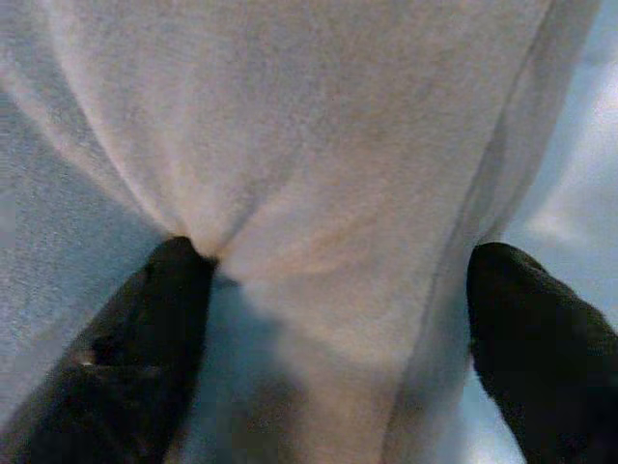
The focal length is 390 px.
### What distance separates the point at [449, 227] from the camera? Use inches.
Close to 3.0 inches.

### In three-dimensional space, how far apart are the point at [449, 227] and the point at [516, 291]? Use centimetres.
Approximately 1.9 centimetres.

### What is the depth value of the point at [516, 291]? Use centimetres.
7.7 centimetres, roughly.

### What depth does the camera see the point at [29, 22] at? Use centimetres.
It's 7.0 centimetres away.

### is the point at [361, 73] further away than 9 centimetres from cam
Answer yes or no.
no

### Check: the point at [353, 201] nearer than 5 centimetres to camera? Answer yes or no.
no

